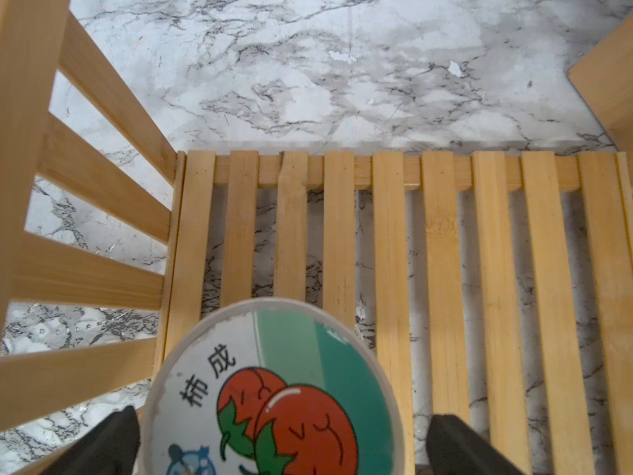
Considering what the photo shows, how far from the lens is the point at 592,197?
212mm

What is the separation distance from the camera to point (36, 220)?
20.9 cm

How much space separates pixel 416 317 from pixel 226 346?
0.14 metres

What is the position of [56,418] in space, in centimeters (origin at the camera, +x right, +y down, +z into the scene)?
(-17.2, 11.2, 18.2)

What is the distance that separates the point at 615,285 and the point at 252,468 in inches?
8.73

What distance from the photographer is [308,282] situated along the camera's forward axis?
0.20m

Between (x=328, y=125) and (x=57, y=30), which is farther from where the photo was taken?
(x=328, y=125)

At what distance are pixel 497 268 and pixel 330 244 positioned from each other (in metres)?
0.10

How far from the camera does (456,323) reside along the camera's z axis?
0.632ft

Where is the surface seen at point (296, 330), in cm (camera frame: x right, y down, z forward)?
(-0.7, 2.8, 10.1)

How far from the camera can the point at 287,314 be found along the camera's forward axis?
0.334ft

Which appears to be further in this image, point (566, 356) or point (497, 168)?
point (497, 168)

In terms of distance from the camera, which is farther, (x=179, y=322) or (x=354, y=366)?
(x=179, y=322)

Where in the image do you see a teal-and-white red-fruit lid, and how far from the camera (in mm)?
[271, 416], 95 mm

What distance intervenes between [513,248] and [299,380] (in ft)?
0.55

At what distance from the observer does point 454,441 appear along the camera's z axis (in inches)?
3.31

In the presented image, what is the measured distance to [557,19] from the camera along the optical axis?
26.2 centimetres

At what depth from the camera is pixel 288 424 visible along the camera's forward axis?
9.5cm
